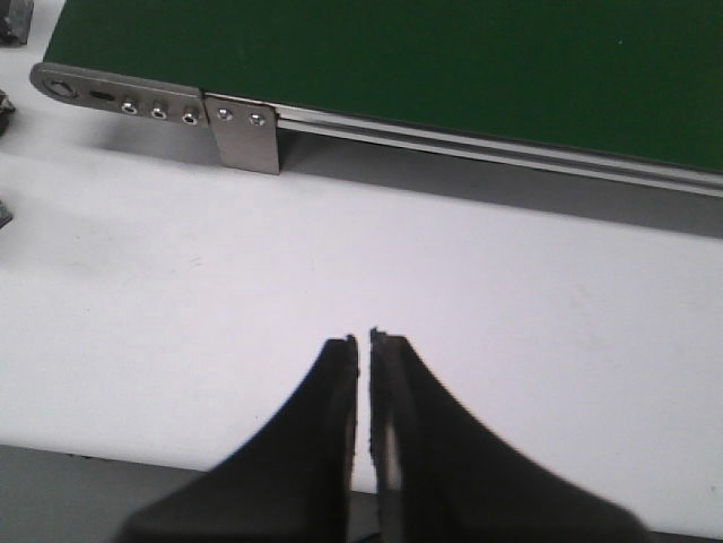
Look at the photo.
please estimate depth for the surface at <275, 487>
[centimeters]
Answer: 6.3 centimeters
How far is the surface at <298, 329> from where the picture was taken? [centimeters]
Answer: 29.8 centimeters
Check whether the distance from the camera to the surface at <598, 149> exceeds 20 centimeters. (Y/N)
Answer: Y
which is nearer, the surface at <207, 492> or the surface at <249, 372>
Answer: the surface at <207, 492>
